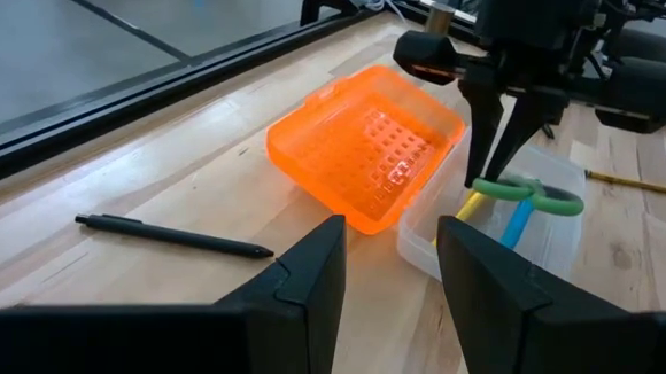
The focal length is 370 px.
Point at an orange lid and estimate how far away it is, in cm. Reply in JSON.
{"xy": [362, 143], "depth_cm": 40.1}
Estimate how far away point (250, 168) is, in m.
0.352
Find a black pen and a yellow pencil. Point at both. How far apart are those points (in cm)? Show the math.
Black pen: at (106, 223), depth ≈ 27.0 cm
Yellow pencil: at (665, 189), depth ≈ 46.3 cm
Offset across the image ≈ 56.9 cm
Depth offset = 46.3 − 27.0 = 19.3 cm
Total distance = √(offset across the image² + depth offset²) = √(56.9² + 19.3²) = 60.1 cm
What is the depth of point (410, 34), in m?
0.283
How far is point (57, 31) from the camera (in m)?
2.144
